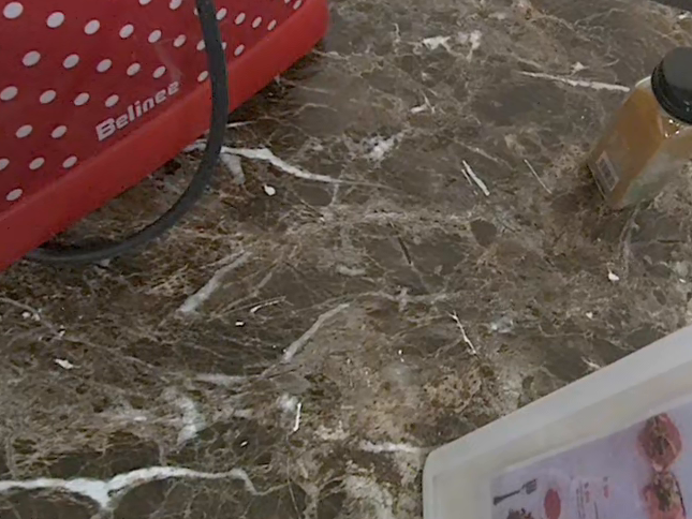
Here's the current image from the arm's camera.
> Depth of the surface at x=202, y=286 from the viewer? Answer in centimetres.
approx. 40.3 centimetres
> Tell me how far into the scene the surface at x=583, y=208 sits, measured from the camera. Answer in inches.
approx. 17.5 inches
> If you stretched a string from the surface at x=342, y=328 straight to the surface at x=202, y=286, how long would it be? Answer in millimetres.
approx. 71 millimetres
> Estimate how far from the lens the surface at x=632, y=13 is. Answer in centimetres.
approx. 51.9 centimetres
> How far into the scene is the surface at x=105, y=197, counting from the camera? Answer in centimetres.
approx. 40.3 centimetres
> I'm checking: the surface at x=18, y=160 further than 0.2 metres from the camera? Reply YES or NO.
YES
